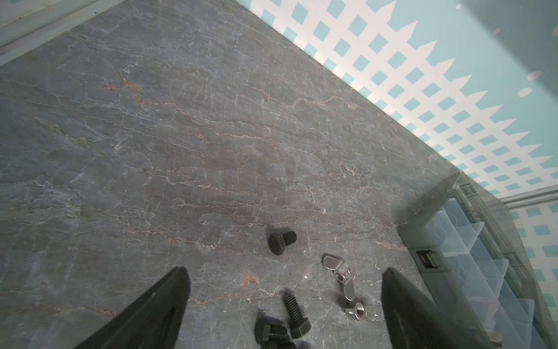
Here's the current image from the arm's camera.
What are the components, in mm, of the vector that starts at the fingertips and ends at the black screw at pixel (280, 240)? Use camera axes x right, y down, z forward.

(-2, 27, 131)

Express the location of the black bolt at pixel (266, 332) relative to the camera as a 3D vector in mm, with the axes being x right, y down, z forward.

(-16, 147, 187)

